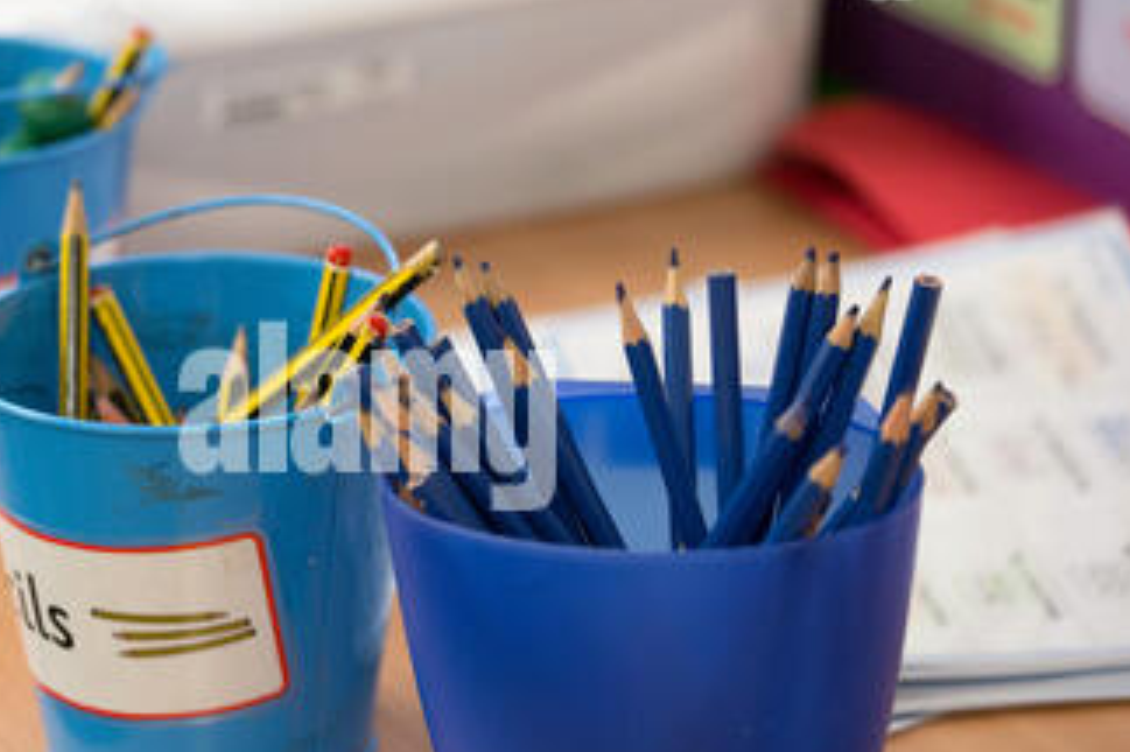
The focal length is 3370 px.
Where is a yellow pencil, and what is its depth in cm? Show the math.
Position in the image: (71, 309)
Edge pixels: (71, 417), (75, 183)
Size in the image = √((75 − 71)² + (417 − 183)²) = 234 px
Physical size ≈ 6.8 cm
Depth = focal length × physical size / size in the image = 3370 × 6.8 / 234 = 97.9 cm
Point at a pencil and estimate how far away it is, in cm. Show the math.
Position in the image: (659, 428)
Edge pixels: (620, 285), (694, 547)
Size in the image = √((694 − 620)² + (547 − 285)²) = 272 px
Physical size ≈ 7.1 cm
Depth = focal length × physical size / size in the image = 3370 × 7.1 / 272 = 88.0 cm
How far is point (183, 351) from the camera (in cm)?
103.3
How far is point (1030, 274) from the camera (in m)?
1.190
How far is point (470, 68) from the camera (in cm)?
132.3
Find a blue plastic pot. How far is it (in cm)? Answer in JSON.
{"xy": [655, 708], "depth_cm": 83.7}
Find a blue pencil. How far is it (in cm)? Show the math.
Position in the image: (680, 365)
Edge pixels: (669, 253), (690, 484)
Size in the image = √((690 − 669)² + (484 − 253)²) = 232 px
Physical size ≈ 6.1 cm
Depth = focal length × physical size / size in the image = 3370 × 6.1 / 232 = 88.6 cm
